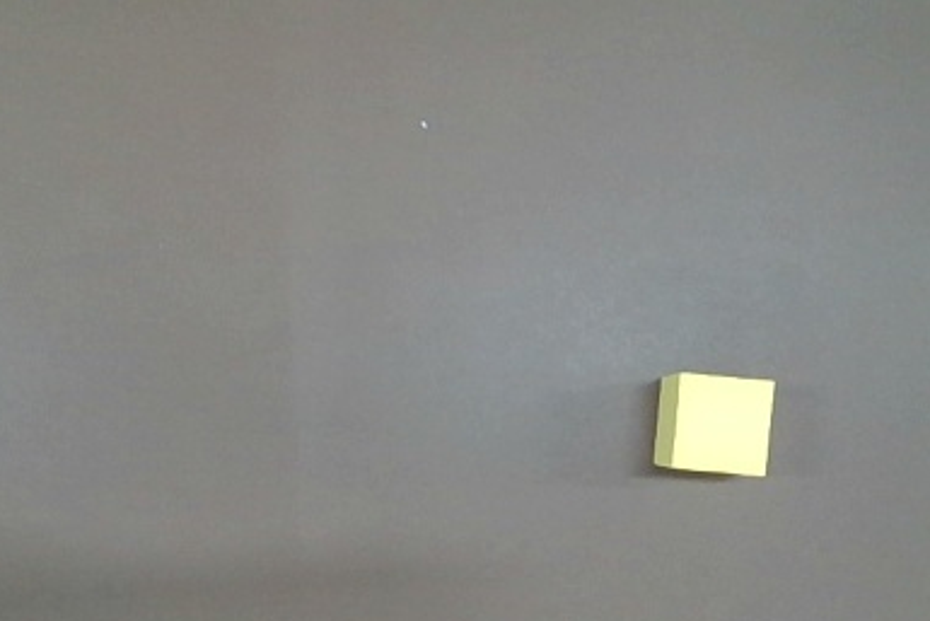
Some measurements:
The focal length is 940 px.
Does the yellow cube at (716, 416) measure narrower than 20cm? Yes or no?
Yes.

Would the yellow cube at (716, 416) have to shift to the right or to the left to be centred horizontally in the shot?
left

